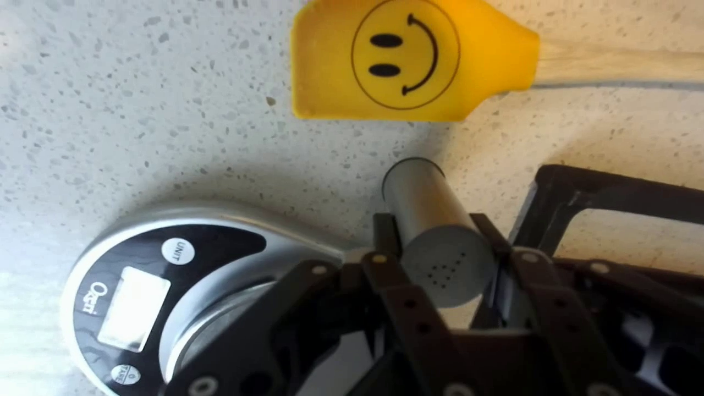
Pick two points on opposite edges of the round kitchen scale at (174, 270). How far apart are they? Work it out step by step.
Actual size ≈ 13.7 cm
Edges: (72, 354), (270, 213)
Size in the image = sqrt((270 - 72)^2 + (354 - 213)^2) = 243 px
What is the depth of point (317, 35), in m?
0.18
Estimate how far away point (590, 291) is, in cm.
10.2
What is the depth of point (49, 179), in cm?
19.8
